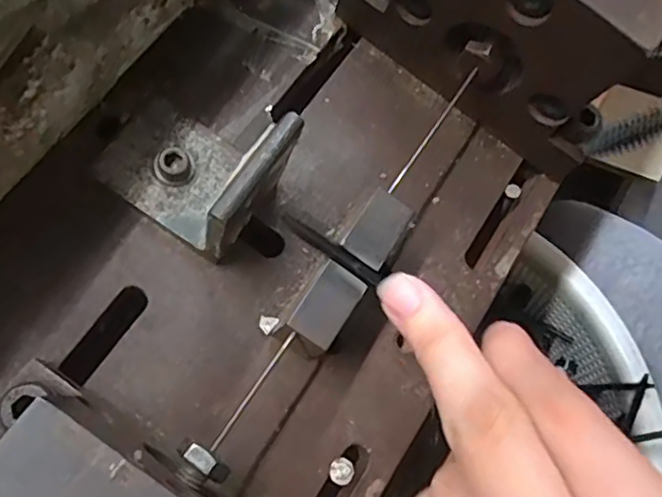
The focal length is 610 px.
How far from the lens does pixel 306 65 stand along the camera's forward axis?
218mm

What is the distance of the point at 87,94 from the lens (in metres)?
0.214

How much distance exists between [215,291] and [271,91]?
0.073 meters

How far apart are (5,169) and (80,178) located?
3.2 centimetres

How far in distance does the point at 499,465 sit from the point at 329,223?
0.347 ft

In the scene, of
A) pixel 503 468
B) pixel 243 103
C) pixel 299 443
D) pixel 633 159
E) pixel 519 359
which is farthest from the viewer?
pixel 633 159

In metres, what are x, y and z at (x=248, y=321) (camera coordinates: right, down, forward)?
(-0.026, 0.023, 0.192)

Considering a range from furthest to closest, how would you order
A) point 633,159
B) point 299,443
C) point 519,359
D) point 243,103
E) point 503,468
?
point 633,159 > point 243,103 > point 299,443 > point 519,359 > point 503,468

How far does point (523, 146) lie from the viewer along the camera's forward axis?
0.224 metres

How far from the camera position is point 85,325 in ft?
0.598

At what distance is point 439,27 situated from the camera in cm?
20.0

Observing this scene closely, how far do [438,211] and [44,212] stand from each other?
13.0 cm

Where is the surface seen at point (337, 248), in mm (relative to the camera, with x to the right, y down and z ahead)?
(2, 0, 173)

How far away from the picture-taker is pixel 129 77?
20.1 cm

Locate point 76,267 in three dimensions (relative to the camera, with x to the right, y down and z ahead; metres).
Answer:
(-0.078, 0.006, 0.185)

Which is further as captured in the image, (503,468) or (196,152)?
(196,152)

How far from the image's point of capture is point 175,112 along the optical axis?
7.75 inches

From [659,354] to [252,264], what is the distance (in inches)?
12.54

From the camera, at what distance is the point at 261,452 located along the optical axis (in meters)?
0.184

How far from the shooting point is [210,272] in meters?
0.194

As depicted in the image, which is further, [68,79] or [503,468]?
[68,79]

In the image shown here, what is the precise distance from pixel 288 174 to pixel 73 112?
79mm
